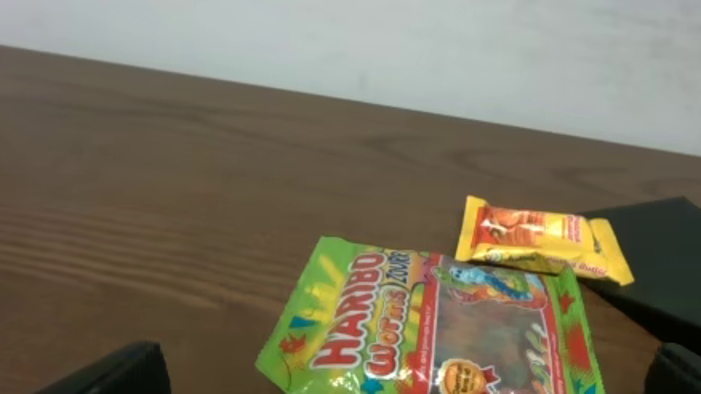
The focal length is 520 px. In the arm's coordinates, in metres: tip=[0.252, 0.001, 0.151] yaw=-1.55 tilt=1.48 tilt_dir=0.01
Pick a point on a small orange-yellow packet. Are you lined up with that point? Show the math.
Small orange-yellow packet: pixel (543, 242)
Where the gripper would land if lowered straight down: below the picture
Error right in the picture ≈ 0.124 m
Error up in the picture ≈ 0.237 m
Picture right, in the arm's axes = (cos(yaw), sin(yaw)) = (cos(-1.55), sin(-1.55)) = (0.021, -1.000)
Picture up, in the arm's axes = (-sin(yaw), cos(yaw)) = (1.000, 0.021)
Move = error right * picture right + error up * picture up = 0.124 * (0.021, -1.000) + 0.237 * (1.000, 0.021) = (0.240, -0.119) m
Goal = tip + move = (0.252, 0.001) + (0.240, -0.119) = (0.492, -0.118) m
Distance to move = sqrt(0.240^2 + (-0.119)^2) = 0.268 m
Lined up (within 0.02 m)? 0.268 >= 0.02, so no
